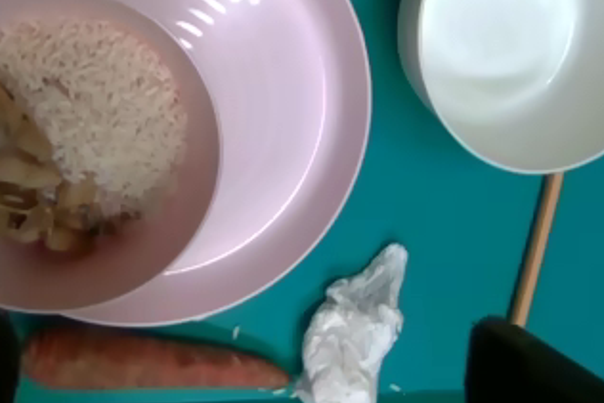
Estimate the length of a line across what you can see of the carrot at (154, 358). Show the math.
Real span ~ 2.2 cm
Endpoints: (154, 337), (154, 388)
Span in the image = 388 - 337 = 51 px
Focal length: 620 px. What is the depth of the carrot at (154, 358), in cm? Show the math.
Depth = focal length * real span / span in the image = 620 * 2.2 / 51 = 26.7 cm
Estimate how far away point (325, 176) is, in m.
0.279
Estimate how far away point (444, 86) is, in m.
0.285
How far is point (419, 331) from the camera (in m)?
0.315
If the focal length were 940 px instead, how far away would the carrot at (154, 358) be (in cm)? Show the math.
Depth = focal length * real span / span in the image = 940 * 2.2 / 51 = 40.5 cm
